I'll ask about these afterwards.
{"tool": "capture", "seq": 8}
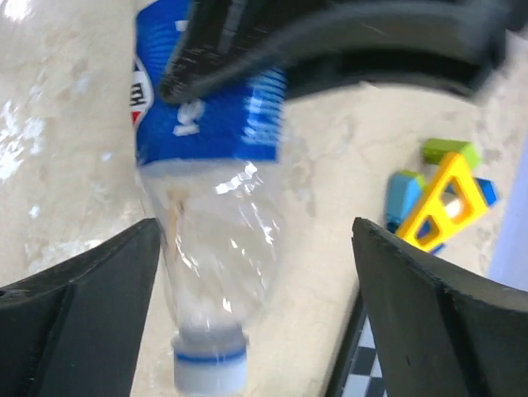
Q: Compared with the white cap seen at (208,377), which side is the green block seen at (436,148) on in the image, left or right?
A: Right
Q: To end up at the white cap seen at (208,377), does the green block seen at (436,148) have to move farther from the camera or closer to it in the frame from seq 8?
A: Closer
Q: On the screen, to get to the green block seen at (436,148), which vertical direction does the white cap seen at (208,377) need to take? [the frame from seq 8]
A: Up
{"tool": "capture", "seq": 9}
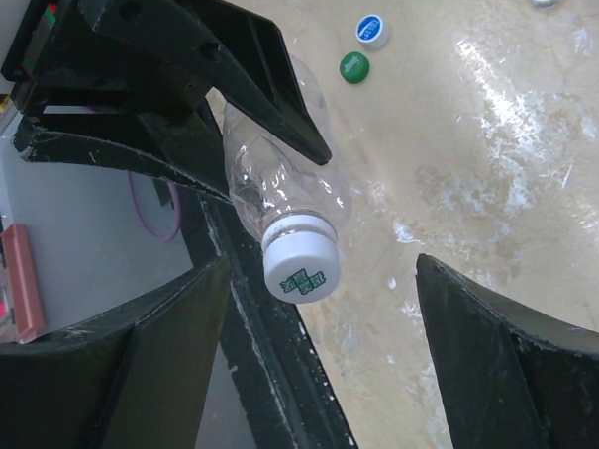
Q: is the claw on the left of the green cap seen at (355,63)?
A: Yes
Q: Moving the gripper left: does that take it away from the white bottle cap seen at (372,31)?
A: Yes
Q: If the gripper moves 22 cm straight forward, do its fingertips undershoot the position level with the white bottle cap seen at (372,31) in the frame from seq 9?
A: Yes
